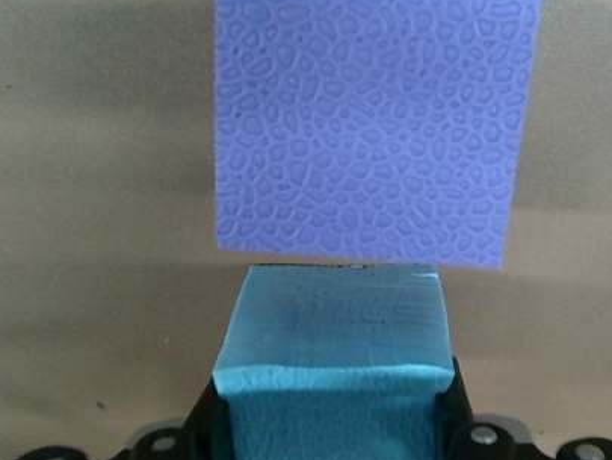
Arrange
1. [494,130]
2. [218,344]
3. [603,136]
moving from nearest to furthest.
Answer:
[494,130], [603,136], [218,344]

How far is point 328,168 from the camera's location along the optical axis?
0.373 feet

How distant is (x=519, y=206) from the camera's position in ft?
0.571

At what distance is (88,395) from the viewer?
0.729 ft

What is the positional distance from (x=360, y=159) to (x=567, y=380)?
13.2 cm

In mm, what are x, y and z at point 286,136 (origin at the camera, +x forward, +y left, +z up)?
(112, 4, 18)

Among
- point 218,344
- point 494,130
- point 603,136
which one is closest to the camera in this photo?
point 494,130

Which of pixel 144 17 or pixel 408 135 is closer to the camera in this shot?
pixel 408 135

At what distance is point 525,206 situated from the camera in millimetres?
174

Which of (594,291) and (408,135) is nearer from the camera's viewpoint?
(408,135)

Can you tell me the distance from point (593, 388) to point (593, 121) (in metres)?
0.094

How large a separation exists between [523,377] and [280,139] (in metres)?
0.134

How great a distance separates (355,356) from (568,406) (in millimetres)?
102

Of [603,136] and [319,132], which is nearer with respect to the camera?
[319,132]

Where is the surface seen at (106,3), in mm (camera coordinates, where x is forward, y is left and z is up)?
(168, 56, 64)

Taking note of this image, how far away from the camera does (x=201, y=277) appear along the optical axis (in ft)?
0.650

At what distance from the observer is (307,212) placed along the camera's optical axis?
4.64 inches

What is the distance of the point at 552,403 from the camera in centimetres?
19.9

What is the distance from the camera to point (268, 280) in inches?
7.09

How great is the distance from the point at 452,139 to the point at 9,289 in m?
0.165

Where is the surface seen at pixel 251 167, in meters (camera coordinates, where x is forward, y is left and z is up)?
(0.116, 0.010, 0.012)

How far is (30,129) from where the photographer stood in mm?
186

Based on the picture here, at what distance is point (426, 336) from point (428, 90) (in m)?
0.069
